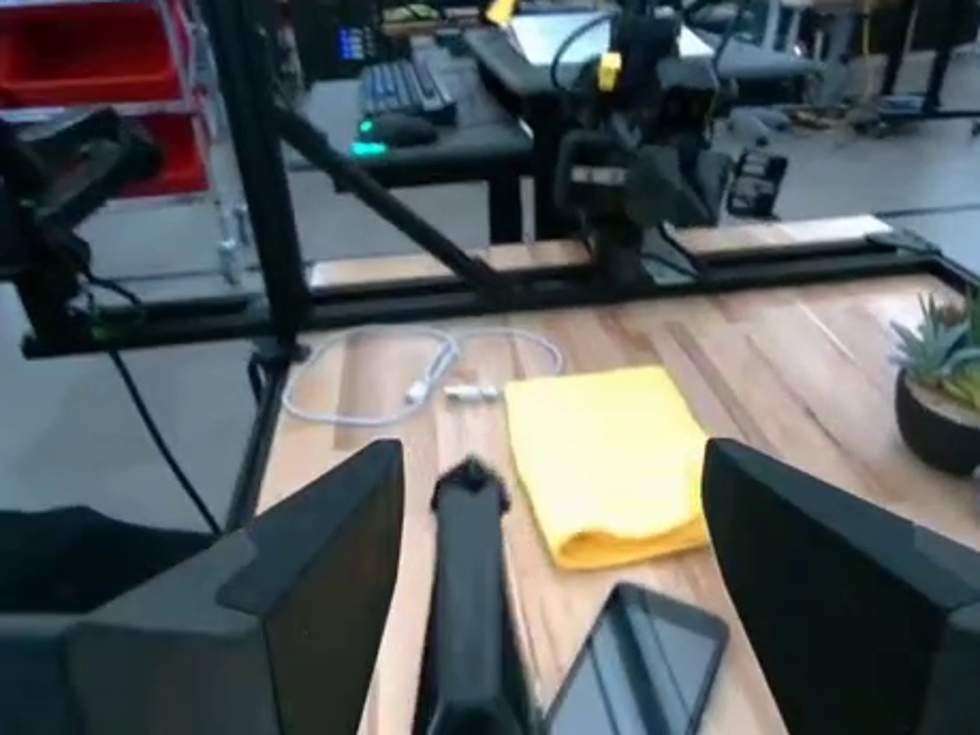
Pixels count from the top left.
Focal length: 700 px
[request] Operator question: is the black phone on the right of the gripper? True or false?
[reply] True.
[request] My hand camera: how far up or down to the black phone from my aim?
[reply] Down: 10.1 in.
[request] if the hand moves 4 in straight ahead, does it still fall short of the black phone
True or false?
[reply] True.
